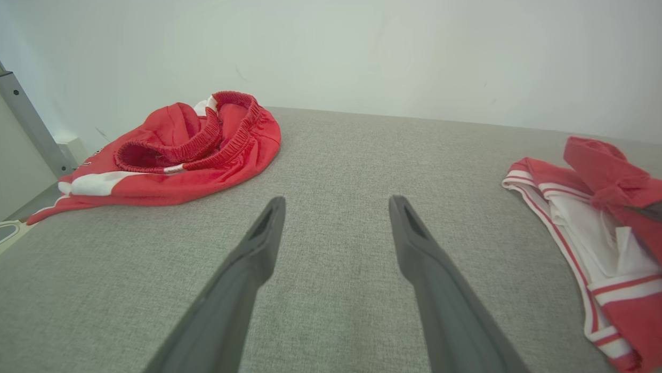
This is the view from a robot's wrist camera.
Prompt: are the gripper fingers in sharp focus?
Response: no, the gripper fingers look blurry.

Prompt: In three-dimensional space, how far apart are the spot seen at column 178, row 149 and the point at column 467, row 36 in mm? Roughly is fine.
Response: 562

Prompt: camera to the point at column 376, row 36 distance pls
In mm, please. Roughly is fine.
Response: 540

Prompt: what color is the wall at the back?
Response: white

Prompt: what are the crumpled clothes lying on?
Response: they're lying on a grey, fabric-like surface.

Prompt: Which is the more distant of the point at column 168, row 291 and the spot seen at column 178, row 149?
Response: spot seen at column 178, row 149

